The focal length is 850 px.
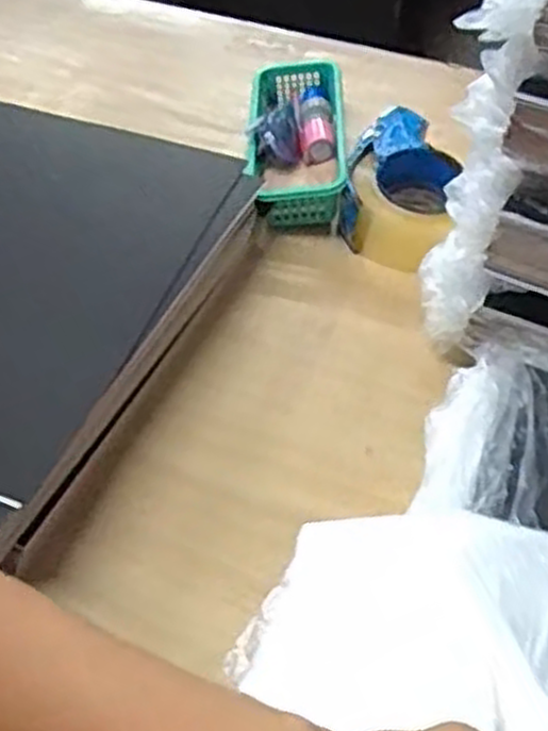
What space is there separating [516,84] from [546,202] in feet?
0.266

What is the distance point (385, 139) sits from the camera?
0.792m

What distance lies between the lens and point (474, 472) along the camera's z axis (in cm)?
49.2

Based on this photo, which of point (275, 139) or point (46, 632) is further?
point (275, 139)

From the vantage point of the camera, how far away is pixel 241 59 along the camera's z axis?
1.088 meters

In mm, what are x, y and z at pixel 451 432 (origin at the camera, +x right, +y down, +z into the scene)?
(107, 39, 539)

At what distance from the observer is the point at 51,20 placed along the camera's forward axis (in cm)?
107.9

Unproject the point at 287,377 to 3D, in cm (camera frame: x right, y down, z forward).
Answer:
(1.0, 0.8, 65.9)

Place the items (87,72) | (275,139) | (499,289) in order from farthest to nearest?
(87,72) > (275,139) > (499,289)

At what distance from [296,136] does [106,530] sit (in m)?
0.441

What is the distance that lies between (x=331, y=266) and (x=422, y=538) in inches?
13.96

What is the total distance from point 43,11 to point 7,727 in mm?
1028

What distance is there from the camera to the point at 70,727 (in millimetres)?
288

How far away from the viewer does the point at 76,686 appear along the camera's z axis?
29.2cm

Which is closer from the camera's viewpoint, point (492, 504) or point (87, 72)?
point (492, 504)

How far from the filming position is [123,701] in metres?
0.291

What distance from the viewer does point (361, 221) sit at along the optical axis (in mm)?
756

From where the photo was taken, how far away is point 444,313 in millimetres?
650

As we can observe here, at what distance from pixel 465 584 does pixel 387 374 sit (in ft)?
0.835

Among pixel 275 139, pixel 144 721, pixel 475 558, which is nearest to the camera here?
pixel 144 721

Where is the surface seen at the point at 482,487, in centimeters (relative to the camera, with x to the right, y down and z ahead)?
(11.1, 6.5, 48.3)

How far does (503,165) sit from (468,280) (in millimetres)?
94

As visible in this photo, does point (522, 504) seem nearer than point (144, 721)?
No
